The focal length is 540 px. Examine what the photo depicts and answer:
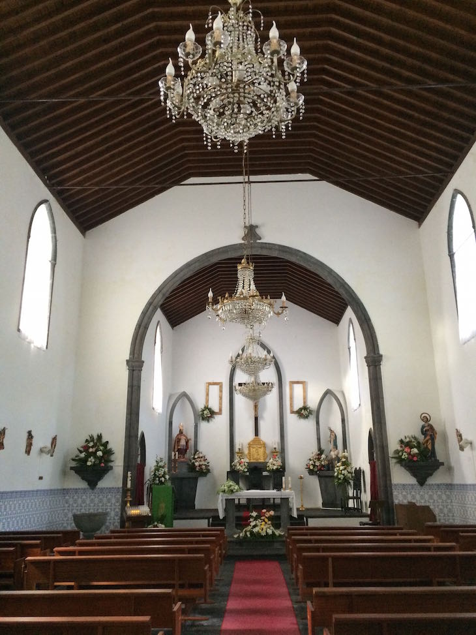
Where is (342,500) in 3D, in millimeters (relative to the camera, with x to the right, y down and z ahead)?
(2971, 5183, 15320)

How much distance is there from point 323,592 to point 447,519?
8.33 m

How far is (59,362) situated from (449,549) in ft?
26.5

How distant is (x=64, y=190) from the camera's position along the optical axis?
1084 centimetres

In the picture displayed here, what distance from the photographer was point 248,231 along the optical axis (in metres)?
12.5

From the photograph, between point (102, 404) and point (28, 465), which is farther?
point (102, 404)

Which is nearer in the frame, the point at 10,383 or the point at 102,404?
the point at 10,383

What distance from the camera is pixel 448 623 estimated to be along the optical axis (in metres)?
2.53

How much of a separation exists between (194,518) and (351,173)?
30.8 ft

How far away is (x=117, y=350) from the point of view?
1194cm

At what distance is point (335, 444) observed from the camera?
1714cm

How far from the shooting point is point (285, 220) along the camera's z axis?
498 inches

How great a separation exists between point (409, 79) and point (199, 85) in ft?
15.3

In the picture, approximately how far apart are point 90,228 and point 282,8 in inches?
267

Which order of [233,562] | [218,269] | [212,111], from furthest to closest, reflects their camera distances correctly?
[218,269] → [233,562] → [212,111]

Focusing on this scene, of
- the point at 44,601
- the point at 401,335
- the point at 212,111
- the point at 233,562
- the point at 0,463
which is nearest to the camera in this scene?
the point at 44,601

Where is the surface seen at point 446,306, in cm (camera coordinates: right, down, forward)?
(415, -22, 1074)

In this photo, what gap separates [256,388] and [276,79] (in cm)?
1084

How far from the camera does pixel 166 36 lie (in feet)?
27.0

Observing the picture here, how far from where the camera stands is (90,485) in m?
11.0

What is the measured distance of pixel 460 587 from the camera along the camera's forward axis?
322 centimetres

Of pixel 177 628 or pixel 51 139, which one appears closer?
pixel 177 628

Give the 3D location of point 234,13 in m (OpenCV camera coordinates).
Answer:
(-0.03, -2.83, 5.03)
